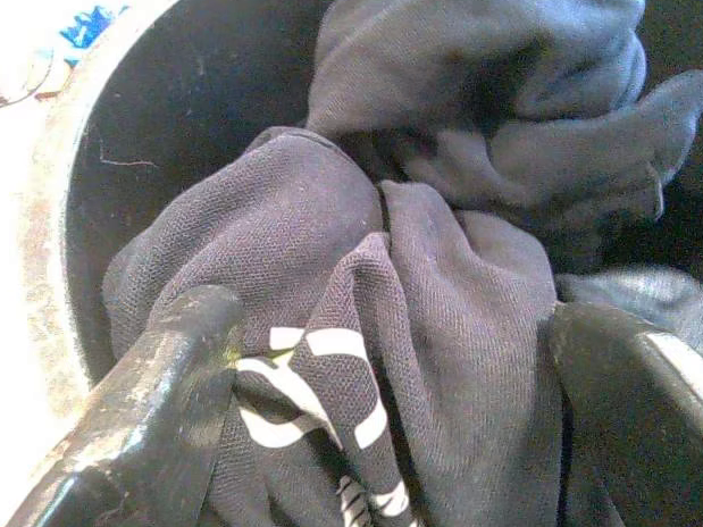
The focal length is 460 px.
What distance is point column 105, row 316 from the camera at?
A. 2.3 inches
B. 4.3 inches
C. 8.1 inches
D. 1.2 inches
B
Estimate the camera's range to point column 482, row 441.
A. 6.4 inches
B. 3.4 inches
B
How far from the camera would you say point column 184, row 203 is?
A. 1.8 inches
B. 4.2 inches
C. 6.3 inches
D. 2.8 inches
B
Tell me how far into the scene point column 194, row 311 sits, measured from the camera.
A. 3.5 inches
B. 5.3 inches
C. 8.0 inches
A
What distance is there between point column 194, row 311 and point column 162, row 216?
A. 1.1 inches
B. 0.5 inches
A
